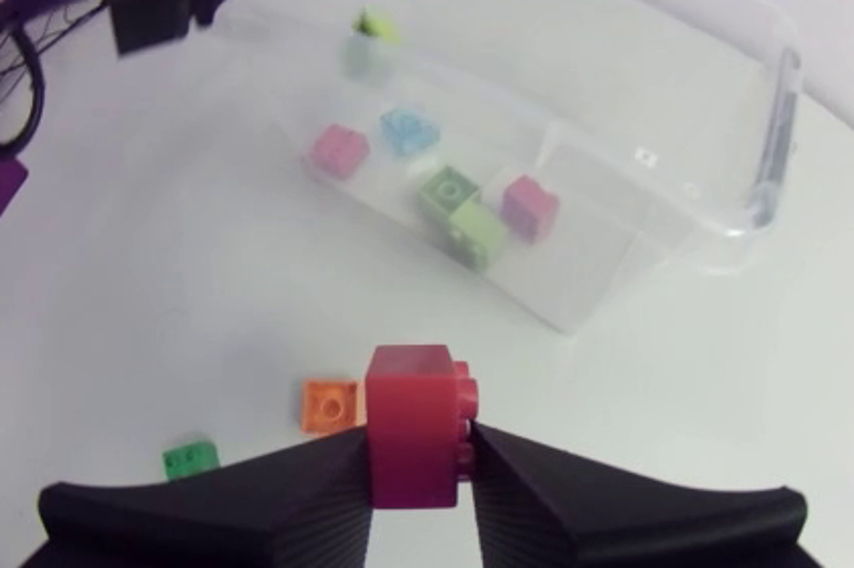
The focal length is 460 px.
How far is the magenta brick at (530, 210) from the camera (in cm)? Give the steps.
Physical size: about 2.4 cm
Endpoints: (503, 191), (551, 226)
Apparent size = sqrt((551 - 503)^2 + (226 - 191)^2) = 59 px
Depth = focal length * physical size / apparent size = 460 * 2.4 / 59 = 18.7 cm
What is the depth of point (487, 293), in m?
0.29
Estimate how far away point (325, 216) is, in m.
0.32
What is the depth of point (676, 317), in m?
0.28
